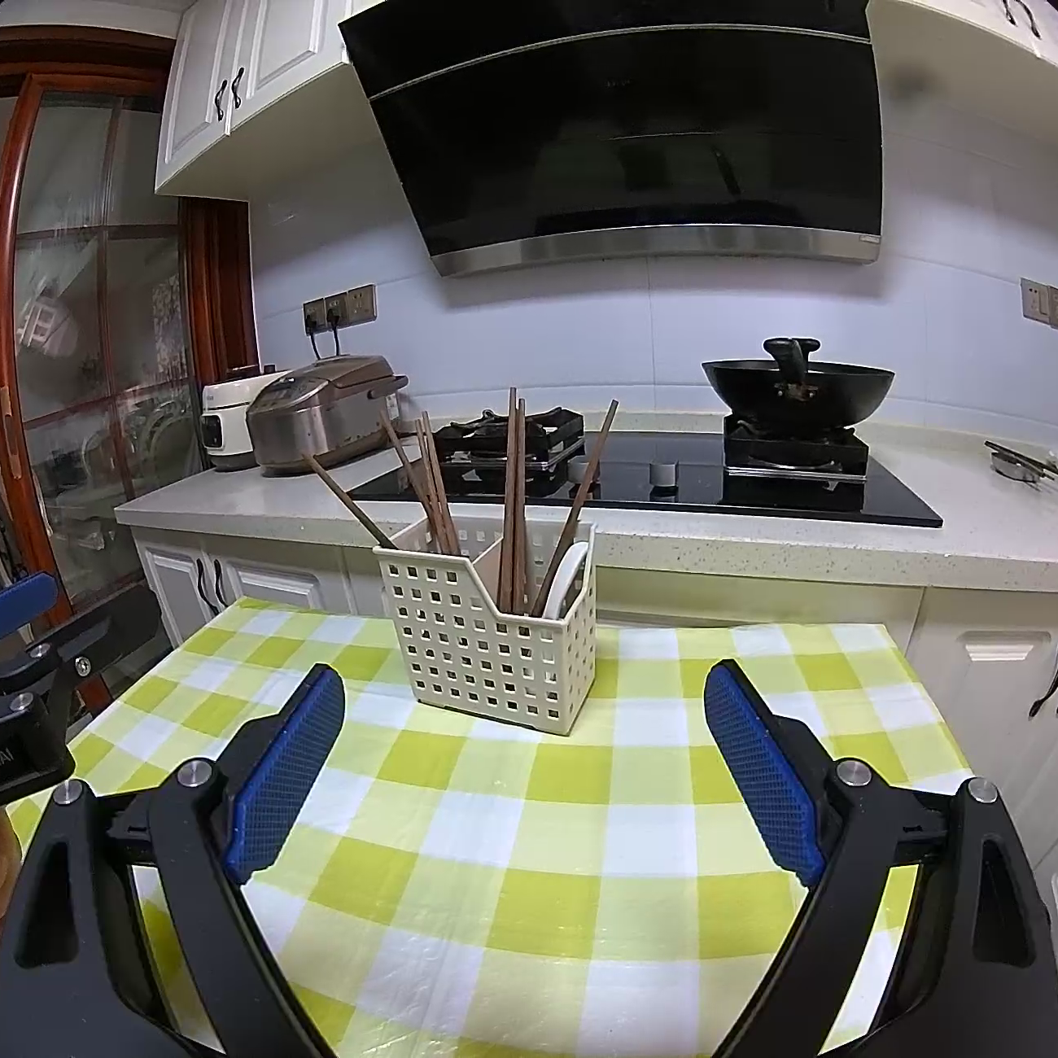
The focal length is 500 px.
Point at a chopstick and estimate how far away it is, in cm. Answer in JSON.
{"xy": [587, 483], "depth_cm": 37.2}
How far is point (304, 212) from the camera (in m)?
1.108
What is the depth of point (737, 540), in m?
0.451
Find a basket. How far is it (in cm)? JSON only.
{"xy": [478, 659], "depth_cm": 36.5}
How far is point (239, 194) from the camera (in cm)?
106.9
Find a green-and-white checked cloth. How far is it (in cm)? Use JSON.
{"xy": [474, 887], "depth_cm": 24.4}
